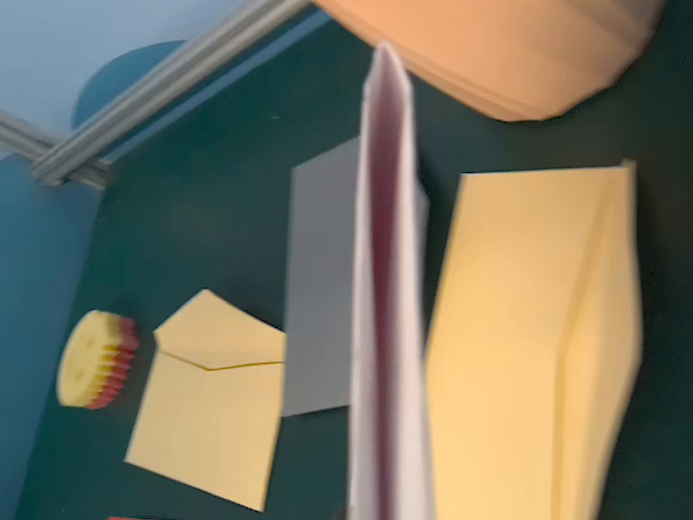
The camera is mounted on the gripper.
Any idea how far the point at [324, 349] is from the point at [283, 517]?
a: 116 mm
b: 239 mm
a

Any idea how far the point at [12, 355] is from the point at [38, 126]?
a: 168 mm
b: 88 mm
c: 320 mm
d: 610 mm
c

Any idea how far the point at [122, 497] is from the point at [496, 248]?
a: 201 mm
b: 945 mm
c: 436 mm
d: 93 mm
c

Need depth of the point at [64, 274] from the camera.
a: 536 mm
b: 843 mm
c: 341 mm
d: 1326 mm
b

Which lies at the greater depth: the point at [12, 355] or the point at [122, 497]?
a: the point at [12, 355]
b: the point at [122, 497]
a

